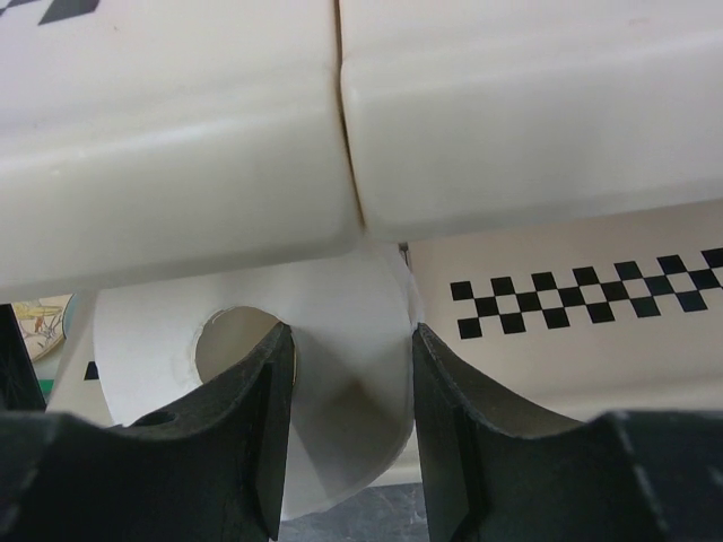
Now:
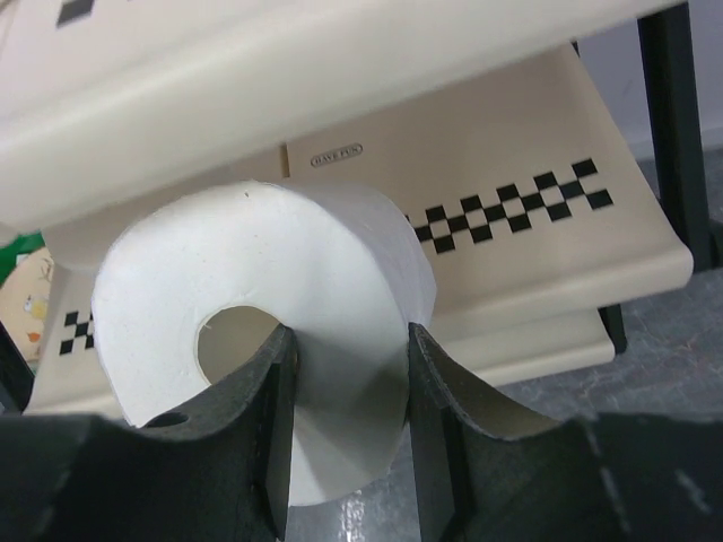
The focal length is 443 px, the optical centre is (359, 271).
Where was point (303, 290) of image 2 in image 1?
moved
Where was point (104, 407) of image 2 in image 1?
hidden
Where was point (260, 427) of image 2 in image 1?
on the gripper
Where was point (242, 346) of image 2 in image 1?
hidden
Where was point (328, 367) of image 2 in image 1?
moved
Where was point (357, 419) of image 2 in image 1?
moved
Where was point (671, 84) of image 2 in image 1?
out of view
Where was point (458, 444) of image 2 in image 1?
on the gripper
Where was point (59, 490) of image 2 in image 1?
on the gripper
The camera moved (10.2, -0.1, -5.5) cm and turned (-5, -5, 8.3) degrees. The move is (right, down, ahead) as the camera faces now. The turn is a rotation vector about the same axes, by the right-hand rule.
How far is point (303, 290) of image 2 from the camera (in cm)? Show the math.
Same point in image 1: it moved, so can't triangulate
Depth by eye ≈ 13.4 cm
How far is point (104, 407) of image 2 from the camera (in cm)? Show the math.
Same point in image 1: hidden, so can't triangulate
Depth by eye ≈ 31.7 cm
